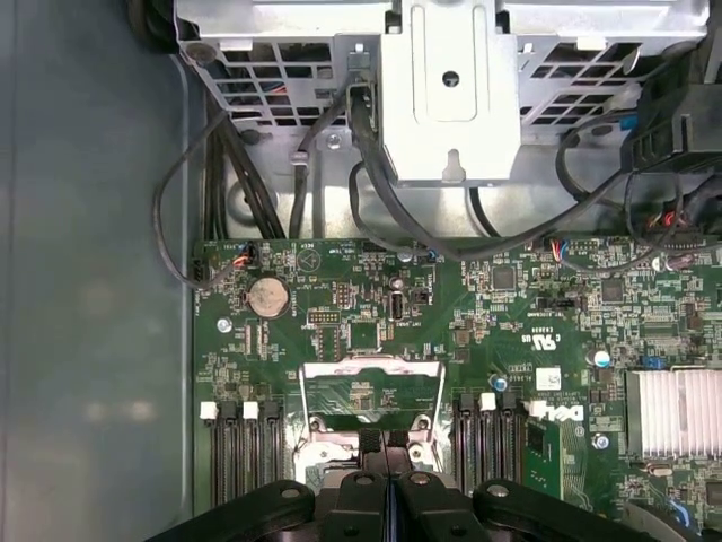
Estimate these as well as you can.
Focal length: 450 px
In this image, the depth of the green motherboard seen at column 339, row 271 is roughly twenty-three centimetres.
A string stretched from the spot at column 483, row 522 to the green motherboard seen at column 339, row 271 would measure fifteen centimetres.
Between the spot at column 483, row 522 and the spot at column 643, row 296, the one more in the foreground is the spot at column 483, row 522.
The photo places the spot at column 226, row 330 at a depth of twenty-three centimetres.
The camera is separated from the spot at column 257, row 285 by twenty-three centimetres.
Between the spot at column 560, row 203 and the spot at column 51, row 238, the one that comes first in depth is the spot at column 51, row 238.
